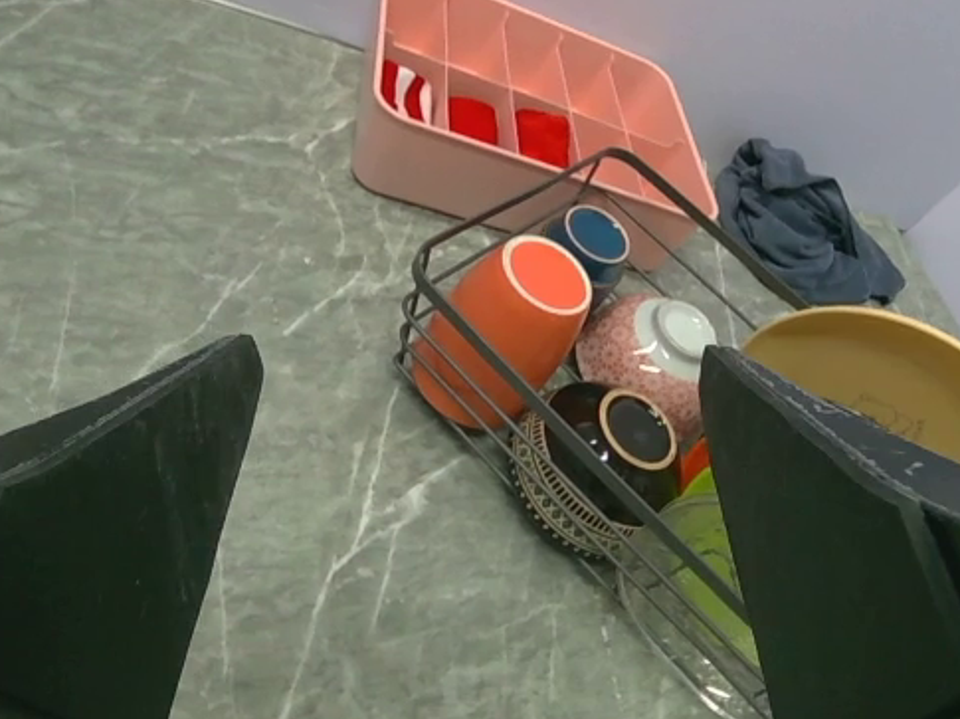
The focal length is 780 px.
Operator: Is the gripper on the left-hand side of the tan plate at (887, 365)?
Options: No | Yes
Robot: Yes
Operator: Horizontally in the photo, is the path from the tan plate at (887, 365) to the pinkish speckled bowl at (644, 345) to the right or to the left?
Options: left | right
Robot: left
Operator: The orange mug at (521, 296): which way does the tan plate at (887, 365) have to move to get there, right or left?
Options: right | left
Robot: left
